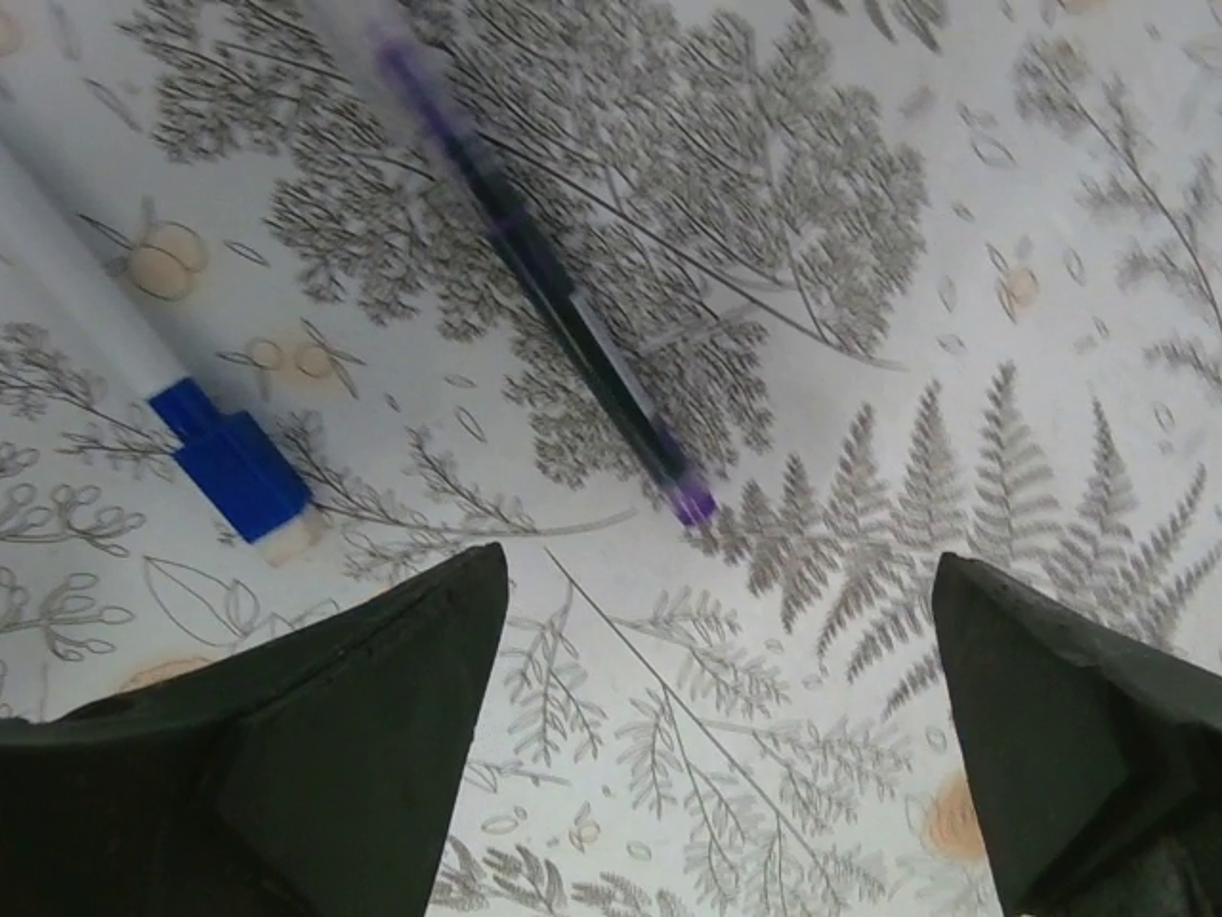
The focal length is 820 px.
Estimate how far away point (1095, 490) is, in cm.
21.9
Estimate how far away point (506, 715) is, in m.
0.203
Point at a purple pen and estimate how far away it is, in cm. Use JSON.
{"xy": [541, 289], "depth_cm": 16.5}
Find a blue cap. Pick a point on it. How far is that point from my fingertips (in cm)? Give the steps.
Where the fingertips would meet: pixel (711, 571), depth ~ 14.9 cm
Blue cap: pixel (230, 474), depth ~ 15.8 cm
Forward = object depth - fingertip depth = 15.8 - 14.9 = 0.9 cm
Right of the fingertips ~ -9.4 cm
Down from the fingertips ~ -1.7 cm
Distance = sqrt(forward**2 + right**2 + down**2) = sqrt(0.9**2 + (-9.4)**2 + (-1.7)**2) = 9.6 cm
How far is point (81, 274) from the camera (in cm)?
14.7
